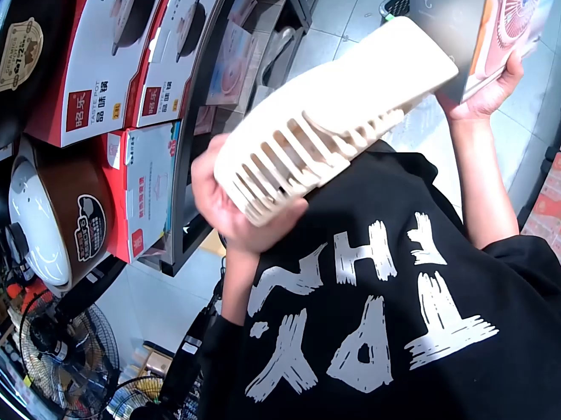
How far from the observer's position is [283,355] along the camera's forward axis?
195mm

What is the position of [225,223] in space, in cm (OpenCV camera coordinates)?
(-5.1, 1.2, 23.5)

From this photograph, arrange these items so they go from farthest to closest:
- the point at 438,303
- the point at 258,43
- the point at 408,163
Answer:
the point at 258,43
the point at 408,163
the point at 438,303

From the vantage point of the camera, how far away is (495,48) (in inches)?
5.41

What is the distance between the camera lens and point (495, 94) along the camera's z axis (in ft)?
0.652

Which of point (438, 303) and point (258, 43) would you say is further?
point (258, 43)

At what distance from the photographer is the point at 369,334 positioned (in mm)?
185

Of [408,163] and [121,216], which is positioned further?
[408,163]

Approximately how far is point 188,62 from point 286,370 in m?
0.443

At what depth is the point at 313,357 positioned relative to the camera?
0.181 metres

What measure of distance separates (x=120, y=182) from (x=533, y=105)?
1941mm

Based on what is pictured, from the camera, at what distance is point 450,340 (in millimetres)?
141

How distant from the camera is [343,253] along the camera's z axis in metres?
0.267

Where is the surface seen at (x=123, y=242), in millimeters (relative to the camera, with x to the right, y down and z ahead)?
(-274, 52, 388)

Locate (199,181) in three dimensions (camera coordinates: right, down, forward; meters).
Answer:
(-0.067, -0.023, 0.205)

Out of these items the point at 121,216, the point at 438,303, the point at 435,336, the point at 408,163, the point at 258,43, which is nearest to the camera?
the point at 435,336

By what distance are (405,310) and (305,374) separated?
9.5 centimetres

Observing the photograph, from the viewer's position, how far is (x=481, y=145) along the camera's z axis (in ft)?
0.794

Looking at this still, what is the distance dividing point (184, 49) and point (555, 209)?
1693mm

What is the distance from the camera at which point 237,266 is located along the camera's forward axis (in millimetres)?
298

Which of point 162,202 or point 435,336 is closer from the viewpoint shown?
point 435,336

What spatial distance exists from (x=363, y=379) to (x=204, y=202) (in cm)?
18.6

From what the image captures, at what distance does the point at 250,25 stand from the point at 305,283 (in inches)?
29.86
